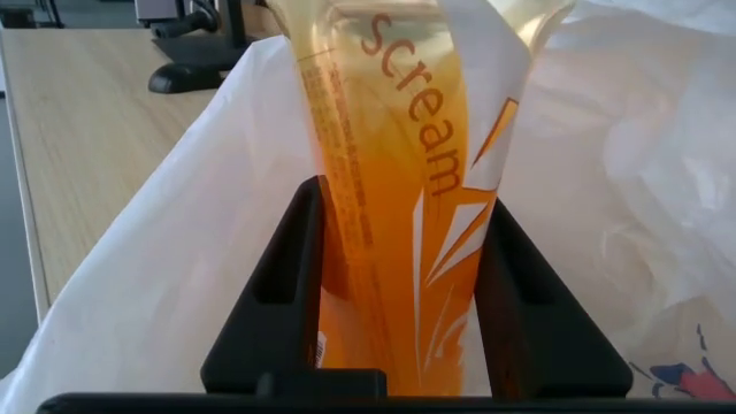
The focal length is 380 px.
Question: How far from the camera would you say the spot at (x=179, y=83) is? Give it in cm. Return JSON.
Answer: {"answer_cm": 44.0}

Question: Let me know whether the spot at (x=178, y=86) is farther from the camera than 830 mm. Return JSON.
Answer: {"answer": false}

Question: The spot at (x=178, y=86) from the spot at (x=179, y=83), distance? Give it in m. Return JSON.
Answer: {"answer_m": 0.004}

